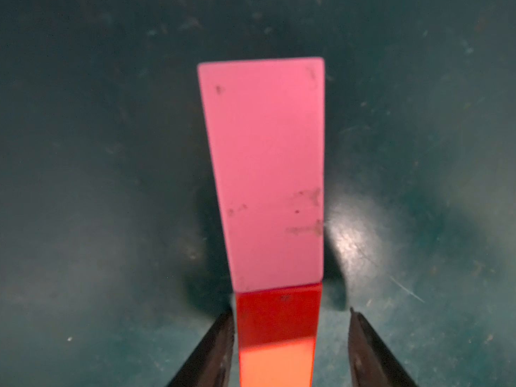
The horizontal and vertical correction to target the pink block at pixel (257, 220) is 0.01 m left and 0.05 m up.
